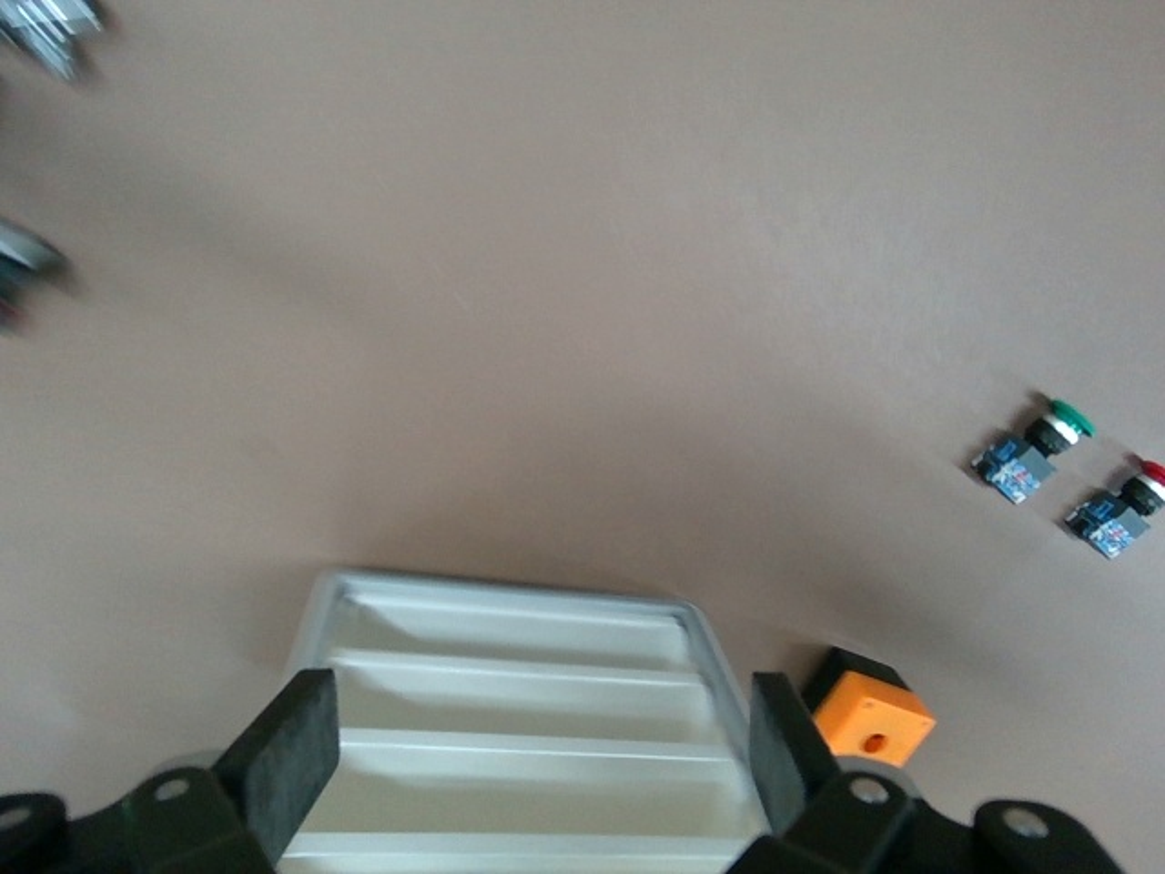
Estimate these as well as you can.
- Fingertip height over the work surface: 34.1 centimeters.
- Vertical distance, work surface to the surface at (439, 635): 3.2 centimeters.
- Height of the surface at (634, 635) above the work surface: 2.5 centimeters.
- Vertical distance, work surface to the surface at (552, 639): 2.8 centimeters.
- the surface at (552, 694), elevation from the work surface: 9.4 centimeters.
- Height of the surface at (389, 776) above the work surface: 17.0 centimeters.
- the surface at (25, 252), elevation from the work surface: 1.9 centimeters.
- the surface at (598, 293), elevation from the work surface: 0.0 centimeters.
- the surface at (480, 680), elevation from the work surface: 9.5 centimeters.
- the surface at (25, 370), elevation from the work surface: 0.0 centimeters.
